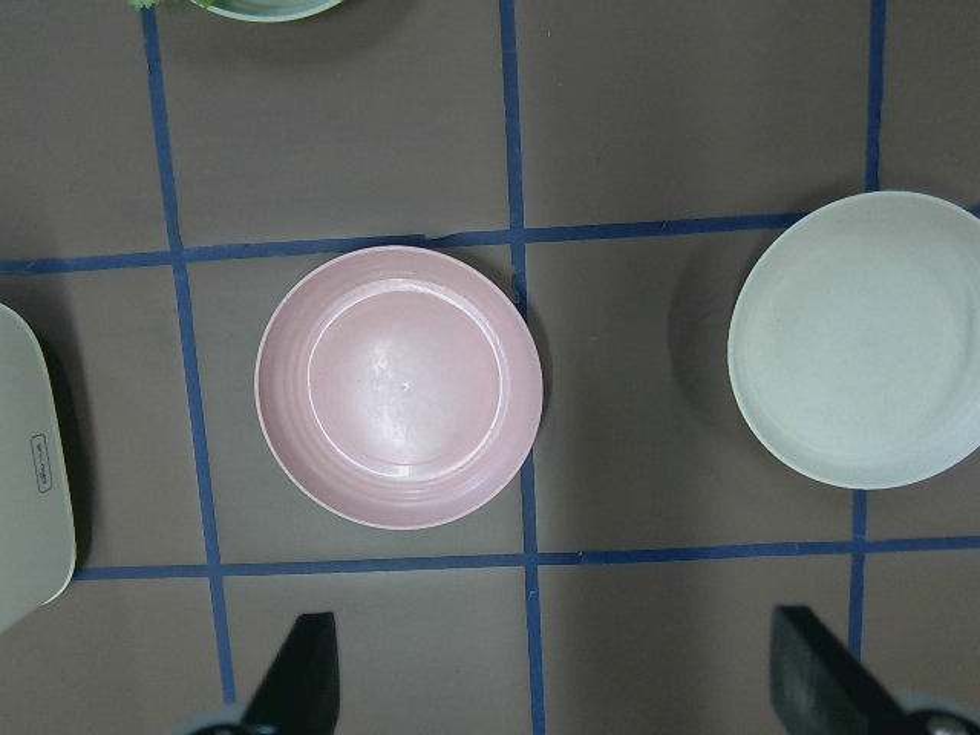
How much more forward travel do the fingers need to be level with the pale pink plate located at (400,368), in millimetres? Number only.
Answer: 360
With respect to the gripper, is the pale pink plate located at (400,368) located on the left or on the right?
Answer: left
